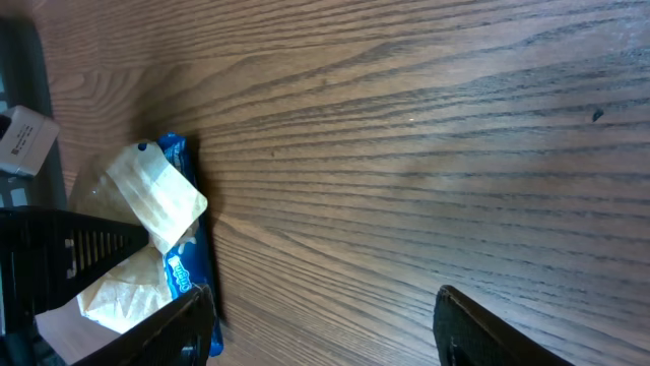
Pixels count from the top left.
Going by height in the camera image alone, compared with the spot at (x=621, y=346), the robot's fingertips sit higher.
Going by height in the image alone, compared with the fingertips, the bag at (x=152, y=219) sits higher.
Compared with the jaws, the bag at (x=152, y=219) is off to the left.
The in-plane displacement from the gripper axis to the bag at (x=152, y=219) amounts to 13.4cm to the left and 6.3cm down.
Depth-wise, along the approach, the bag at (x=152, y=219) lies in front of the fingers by 15.0cm.
